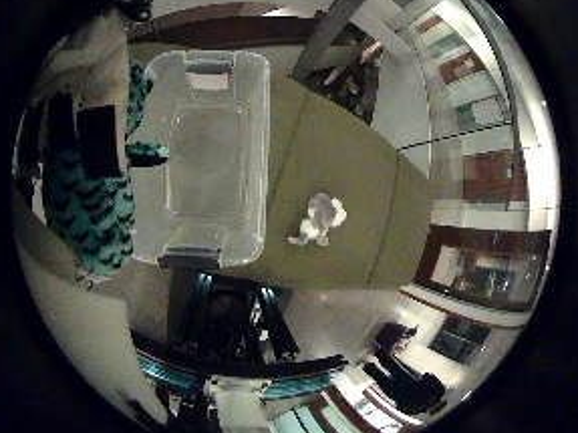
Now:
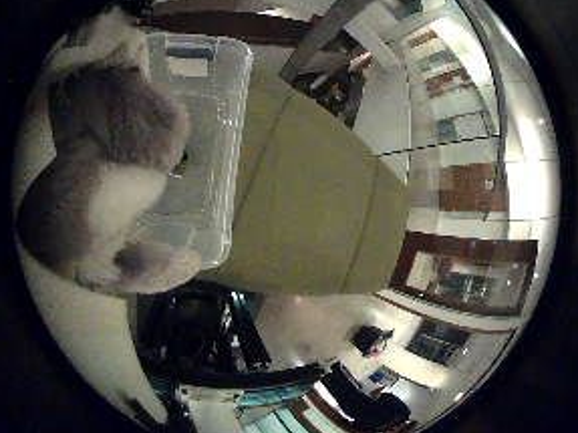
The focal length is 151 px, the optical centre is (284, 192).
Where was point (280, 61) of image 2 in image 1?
[292, 60]
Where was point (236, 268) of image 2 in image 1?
[267, 265]
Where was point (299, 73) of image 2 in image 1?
[312, 70]
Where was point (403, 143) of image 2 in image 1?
[423, 135]
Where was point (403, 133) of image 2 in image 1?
[422, 125]
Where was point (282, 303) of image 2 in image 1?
[310, 299]
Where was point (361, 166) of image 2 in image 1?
[382, 160]
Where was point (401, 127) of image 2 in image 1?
[419, 118]
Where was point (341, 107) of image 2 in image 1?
[358, 101]
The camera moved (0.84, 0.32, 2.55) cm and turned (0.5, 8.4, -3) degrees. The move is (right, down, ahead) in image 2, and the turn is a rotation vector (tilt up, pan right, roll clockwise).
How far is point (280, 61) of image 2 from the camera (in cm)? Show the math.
In image 1: (292, 60)
Lens distortion: too large to triangulate
Estimated depth ~ 324.6 cm
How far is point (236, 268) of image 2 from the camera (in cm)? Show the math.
In image 1: (267, 265)
Lens distortion: too large to triangulate
Estimated depth ~ 42.2 cm
